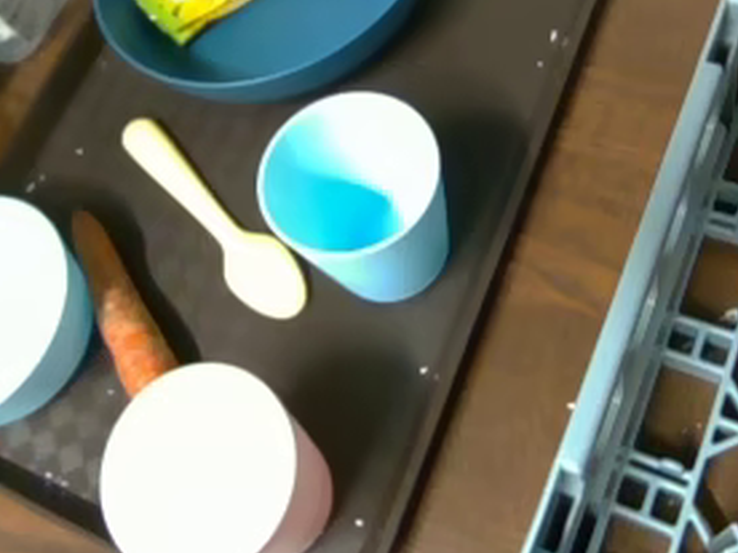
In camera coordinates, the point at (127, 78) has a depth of 51.4cm.
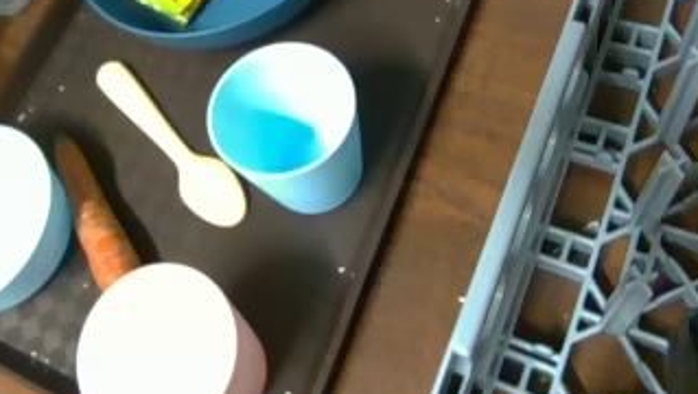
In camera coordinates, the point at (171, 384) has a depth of 31.2cm.
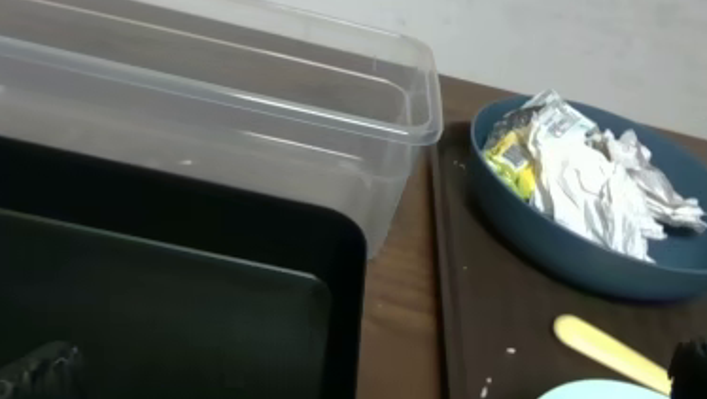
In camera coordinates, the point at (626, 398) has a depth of 26.4cm.
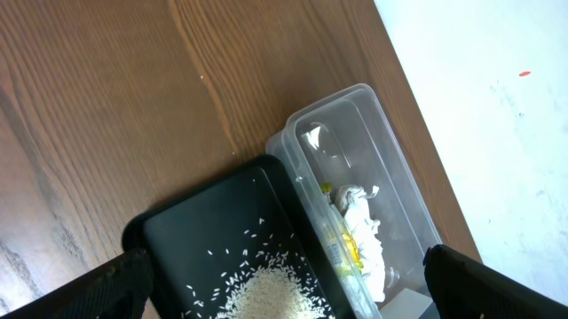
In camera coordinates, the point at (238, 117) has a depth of 37.5cm.
